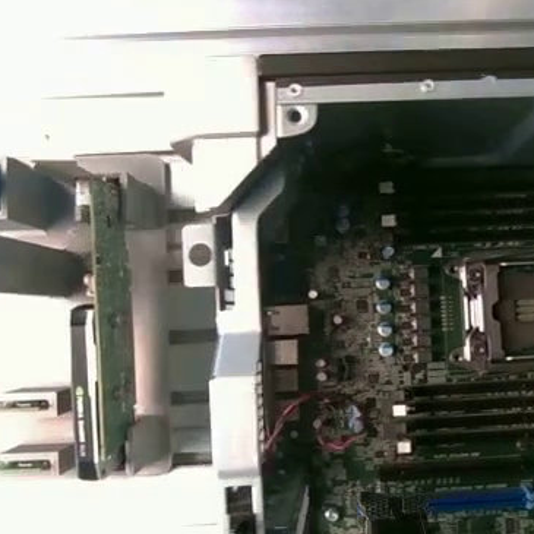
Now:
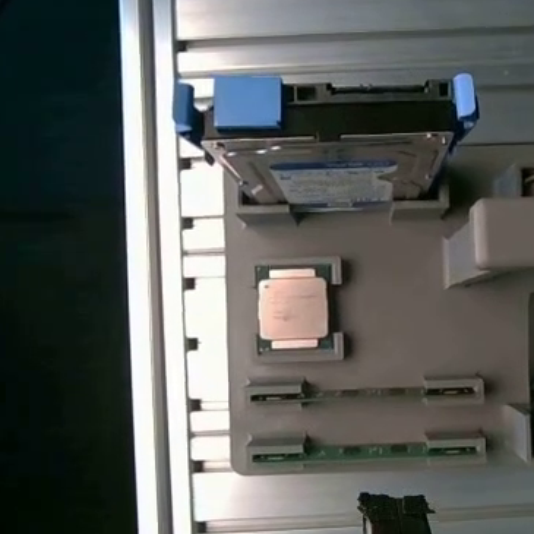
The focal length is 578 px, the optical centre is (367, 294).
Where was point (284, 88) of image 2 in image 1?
out of view
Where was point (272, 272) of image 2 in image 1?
out of view
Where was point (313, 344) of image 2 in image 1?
out of view
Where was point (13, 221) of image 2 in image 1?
out of view
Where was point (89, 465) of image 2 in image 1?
out of view
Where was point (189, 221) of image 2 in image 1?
out of view
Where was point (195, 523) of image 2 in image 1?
out of view
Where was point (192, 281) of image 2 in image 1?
out of view
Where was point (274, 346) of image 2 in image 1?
out of view
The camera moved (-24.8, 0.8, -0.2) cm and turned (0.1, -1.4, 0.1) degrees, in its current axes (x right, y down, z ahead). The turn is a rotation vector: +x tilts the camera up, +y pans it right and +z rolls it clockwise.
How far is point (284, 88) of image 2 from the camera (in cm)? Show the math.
Match in image 1: out of view, so can't triangulate
Estimated depth ≈ 22.6 cm
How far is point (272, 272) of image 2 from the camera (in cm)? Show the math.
Match in image 1: out of view, so can't triangulate
Estimated depth ≈ 35.9 cm
